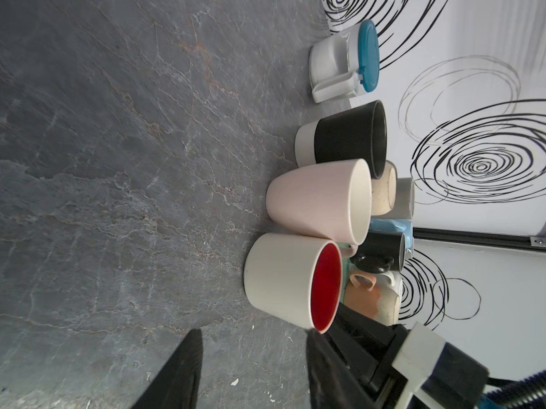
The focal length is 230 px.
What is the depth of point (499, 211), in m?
0.648
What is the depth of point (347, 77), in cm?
30.2
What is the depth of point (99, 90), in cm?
14.2
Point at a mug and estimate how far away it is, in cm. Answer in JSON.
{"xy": [292, 269], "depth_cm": 21.5}
